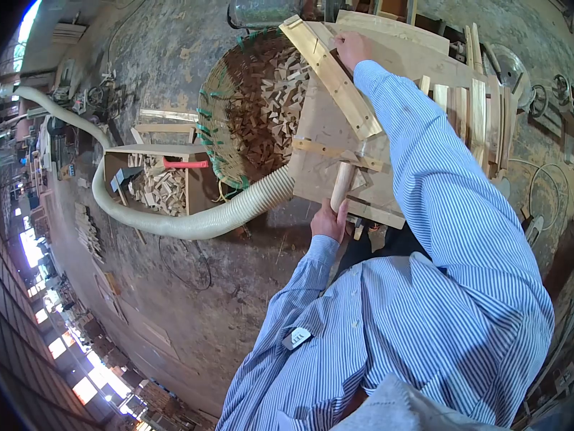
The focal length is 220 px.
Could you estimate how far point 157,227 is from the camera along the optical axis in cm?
122.9

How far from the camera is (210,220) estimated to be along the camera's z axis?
952 millimetres

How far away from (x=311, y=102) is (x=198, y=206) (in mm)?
988

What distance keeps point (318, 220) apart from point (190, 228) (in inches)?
29.35

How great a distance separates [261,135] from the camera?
3.867 feet

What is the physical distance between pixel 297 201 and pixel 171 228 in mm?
862

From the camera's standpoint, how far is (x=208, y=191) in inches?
53.51

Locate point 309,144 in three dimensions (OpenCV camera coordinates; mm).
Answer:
(58, -187, 564)

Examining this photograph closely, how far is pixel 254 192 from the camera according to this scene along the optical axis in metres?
0.914

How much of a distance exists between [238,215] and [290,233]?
2.529 feet

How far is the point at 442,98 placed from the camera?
14.91 inches

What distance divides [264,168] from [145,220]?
0.874 metres

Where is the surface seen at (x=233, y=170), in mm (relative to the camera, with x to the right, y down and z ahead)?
(-251, -207, 1003)

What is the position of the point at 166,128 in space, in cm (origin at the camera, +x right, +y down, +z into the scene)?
(-115.0, -81.8, 174.8)

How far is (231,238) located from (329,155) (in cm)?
138.4

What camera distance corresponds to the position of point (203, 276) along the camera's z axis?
82.84 inches

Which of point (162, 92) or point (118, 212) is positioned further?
point (162, 92)

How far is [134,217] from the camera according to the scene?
4.316 ft

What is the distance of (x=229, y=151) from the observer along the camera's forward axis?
3.664ft
